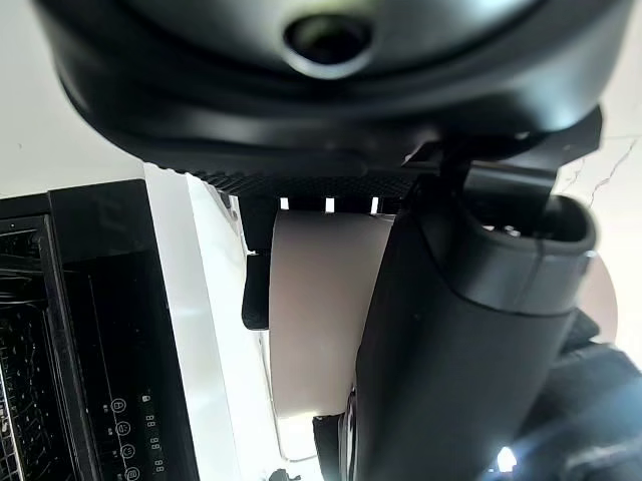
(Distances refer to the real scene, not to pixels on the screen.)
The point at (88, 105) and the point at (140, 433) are 0.388m apart.
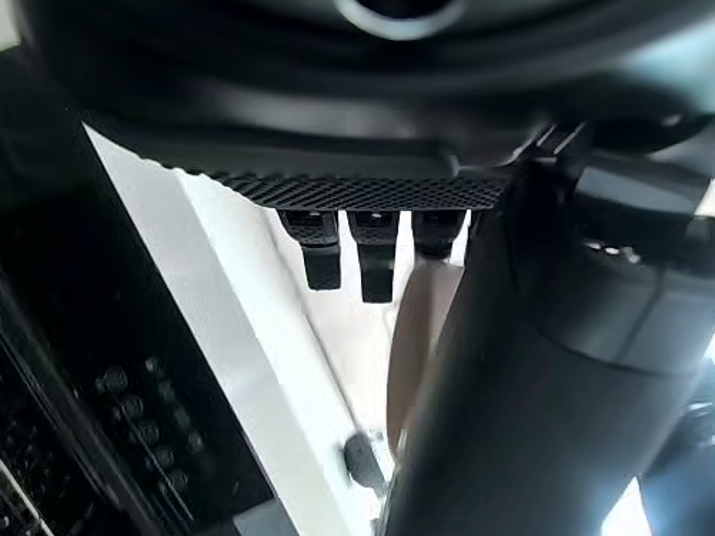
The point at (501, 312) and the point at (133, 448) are 0.409m apart.
